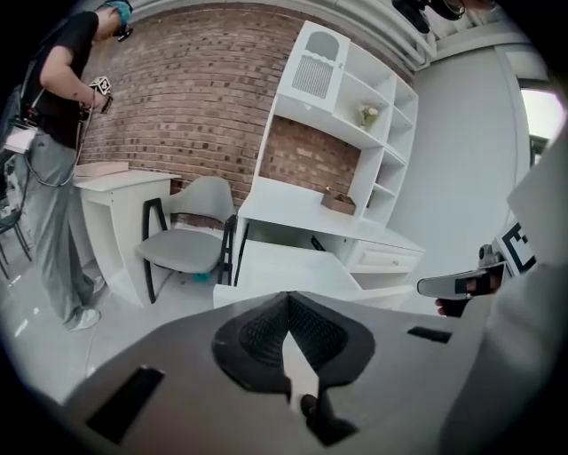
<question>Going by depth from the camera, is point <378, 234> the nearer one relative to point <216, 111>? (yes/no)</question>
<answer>yes</answer>
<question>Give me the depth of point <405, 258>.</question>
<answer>535 millimeters</answer>
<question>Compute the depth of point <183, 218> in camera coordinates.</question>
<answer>923 millimeters</answer>
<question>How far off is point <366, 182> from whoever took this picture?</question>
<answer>796 millimeters</answer>
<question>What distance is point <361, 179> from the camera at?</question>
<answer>849 millimeters</answer>
